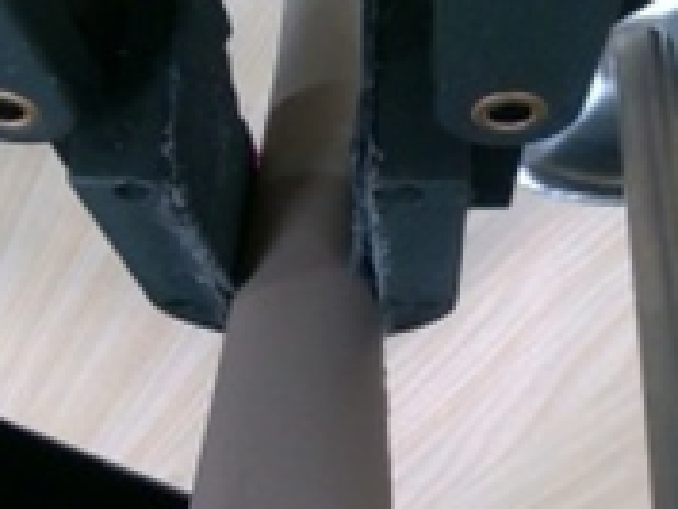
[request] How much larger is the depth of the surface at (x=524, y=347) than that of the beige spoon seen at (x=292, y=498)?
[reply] 13.4 inches
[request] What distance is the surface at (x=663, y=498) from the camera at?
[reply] 6.5 inches
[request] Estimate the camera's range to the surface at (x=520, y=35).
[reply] 2.4 inches
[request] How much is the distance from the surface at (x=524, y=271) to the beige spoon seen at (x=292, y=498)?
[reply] 12.5 inches
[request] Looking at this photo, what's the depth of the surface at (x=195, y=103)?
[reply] 3.2 inches
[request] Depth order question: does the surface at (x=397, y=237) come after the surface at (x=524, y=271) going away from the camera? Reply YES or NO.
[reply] NO
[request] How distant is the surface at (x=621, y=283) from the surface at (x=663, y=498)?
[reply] 8.7 inches
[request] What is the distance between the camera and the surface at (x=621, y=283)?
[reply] 14.7 inches
